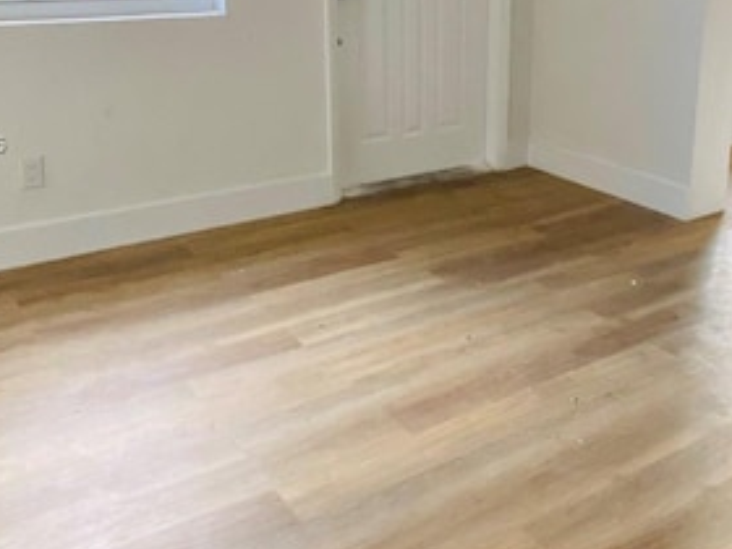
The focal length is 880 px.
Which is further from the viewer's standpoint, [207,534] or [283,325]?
[283,325]

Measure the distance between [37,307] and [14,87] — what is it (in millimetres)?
819

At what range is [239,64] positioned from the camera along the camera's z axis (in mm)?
3784

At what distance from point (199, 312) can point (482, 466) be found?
51.1 inches

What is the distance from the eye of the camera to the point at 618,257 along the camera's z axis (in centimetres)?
349

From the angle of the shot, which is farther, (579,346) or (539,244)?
(539,244)

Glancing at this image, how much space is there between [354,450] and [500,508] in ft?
1.43

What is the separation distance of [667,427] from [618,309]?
74 cm

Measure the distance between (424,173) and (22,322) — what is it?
2.09 m

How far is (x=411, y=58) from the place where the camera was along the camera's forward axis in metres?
4.27

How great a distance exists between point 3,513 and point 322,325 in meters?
1.10

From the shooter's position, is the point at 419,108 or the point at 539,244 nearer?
the point at 539,244

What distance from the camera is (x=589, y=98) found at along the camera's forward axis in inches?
166

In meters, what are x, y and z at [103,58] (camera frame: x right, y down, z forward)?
(-1.00, -0.85, 3.52)

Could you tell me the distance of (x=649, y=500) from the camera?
212 centimetres

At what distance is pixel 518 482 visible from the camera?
2223mm

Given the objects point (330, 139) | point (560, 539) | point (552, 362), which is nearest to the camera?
point (560, 539)

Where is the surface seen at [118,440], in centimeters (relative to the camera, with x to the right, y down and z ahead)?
(-62, 41, 251)

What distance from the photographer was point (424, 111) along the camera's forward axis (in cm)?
441

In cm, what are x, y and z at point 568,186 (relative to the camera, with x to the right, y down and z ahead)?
(103, -44, 434)

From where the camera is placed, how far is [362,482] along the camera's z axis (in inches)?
89.5

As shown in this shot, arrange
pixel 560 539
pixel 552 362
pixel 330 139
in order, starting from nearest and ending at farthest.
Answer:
pixel 560 539
pixel 552 362
pixel 330 139

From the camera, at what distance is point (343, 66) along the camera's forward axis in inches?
162
